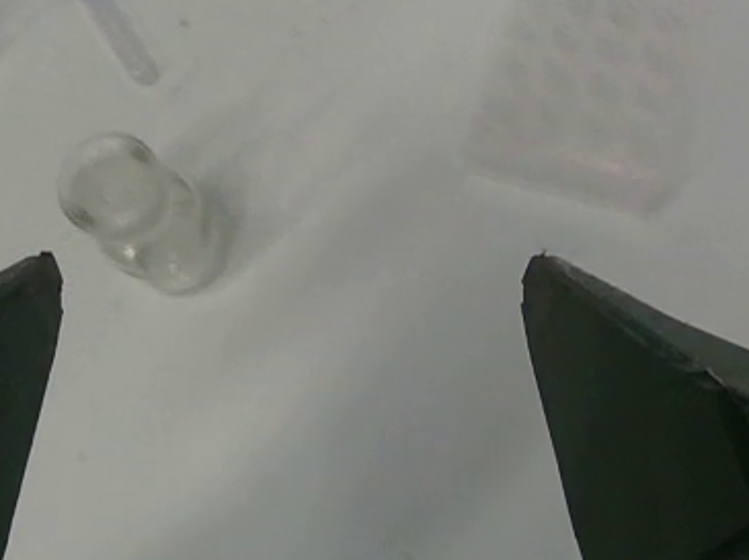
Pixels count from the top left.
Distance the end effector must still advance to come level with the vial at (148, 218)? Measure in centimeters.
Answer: 9.2 cm.
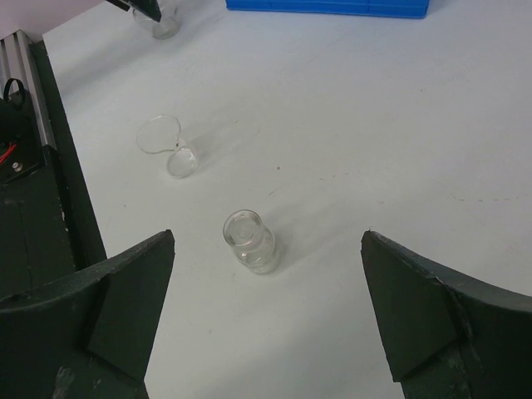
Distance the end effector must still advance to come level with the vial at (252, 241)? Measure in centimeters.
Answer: 7.6 cm.
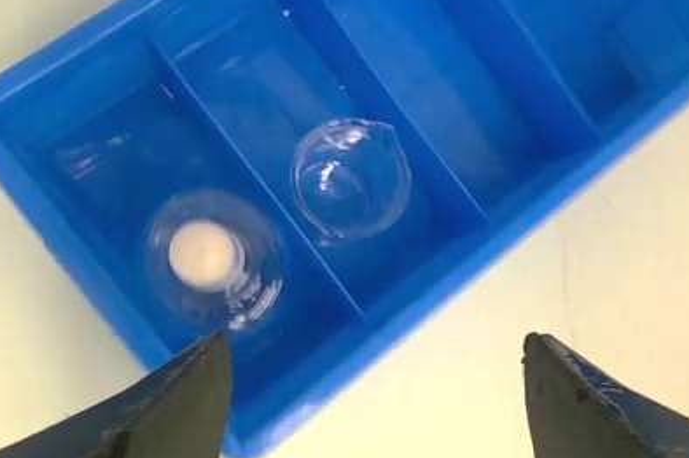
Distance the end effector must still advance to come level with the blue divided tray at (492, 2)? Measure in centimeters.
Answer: 27.3 cm.
